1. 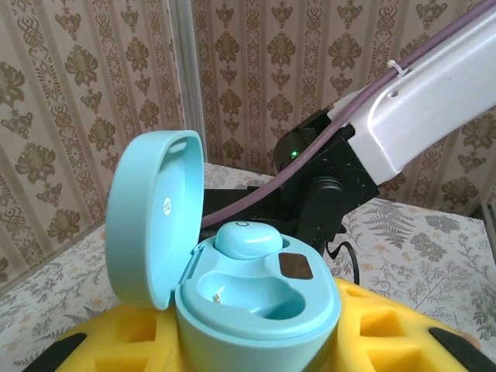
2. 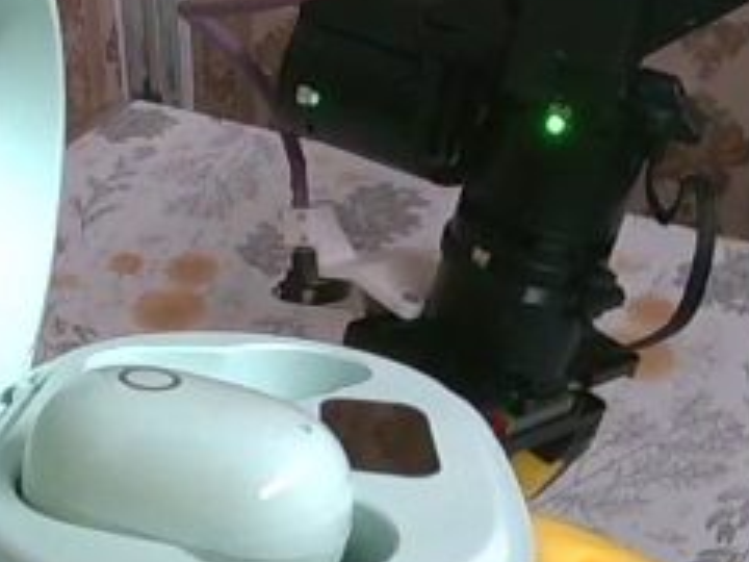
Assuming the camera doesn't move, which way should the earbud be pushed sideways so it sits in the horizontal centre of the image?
right
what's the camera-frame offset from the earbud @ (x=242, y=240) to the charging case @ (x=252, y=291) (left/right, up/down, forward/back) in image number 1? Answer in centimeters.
right 0.3, then down 1.0, then back 1.3
